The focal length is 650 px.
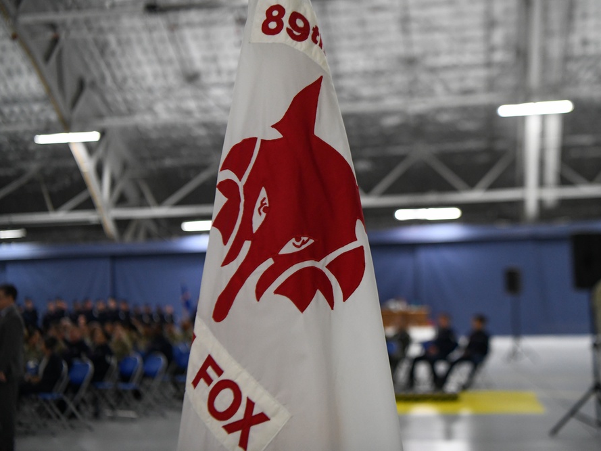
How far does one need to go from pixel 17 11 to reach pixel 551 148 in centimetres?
1146

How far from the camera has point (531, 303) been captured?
18.0 meters

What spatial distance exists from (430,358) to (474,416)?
1.96 metres

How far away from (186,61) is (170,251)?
664 cm

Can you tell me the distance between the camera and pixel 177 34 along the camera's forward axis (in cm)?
1282

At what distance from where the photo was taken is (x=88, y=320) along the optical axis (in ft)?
45.0

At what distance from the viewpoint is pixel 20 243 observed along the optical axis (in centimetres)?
1827

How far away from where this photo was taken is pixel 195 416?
1597 millimetres

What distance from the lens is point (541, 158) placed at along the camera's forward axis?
15.8 metres

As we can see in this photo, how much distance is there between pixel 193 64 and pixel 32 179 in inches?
265

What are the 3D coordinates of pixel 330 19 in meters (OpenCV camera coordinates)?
(0.56, -3.89, 12.19)

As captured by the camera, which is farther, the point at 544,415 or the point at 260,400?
the point at 544,415

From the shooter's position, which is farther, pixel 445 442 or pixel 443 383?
pixel 443 383

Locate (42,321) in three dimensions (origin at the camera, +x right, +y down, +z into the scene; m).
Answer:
(-4.52, 1.69, 11.38)

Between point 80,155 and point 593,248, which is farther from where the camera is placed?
point 80,155

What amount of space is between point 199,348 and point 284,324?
0.78 ft

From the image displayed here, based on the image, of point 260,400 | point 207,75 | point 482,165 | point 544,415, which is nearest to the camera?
point 260,400

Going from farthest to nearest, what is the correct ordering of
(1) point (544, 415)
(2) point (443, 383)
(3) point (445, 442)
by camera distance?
(2) point (443, 383), (1) point (544, 415), (3) point (445, 442)

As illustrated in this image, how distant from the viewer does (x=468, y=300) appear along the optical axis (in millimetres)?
18280

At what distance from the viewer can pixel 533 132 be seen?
13.8 meters

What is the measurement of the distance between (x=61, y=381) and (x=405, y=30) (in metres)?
8.93

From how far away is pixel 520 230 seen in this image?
1763 cm

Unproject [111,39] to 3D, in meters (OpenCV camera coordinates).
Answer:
(-3.79, -3.72, 12.97)
